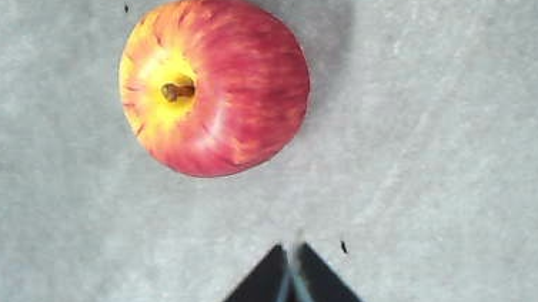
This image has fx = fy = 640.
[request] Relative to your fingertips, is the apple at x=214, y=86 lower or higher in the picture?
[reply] higher
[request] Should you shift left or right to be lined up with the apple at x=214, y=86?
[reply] left
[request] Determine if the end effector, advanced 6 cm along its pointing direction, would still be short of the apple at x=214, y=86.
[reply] yes
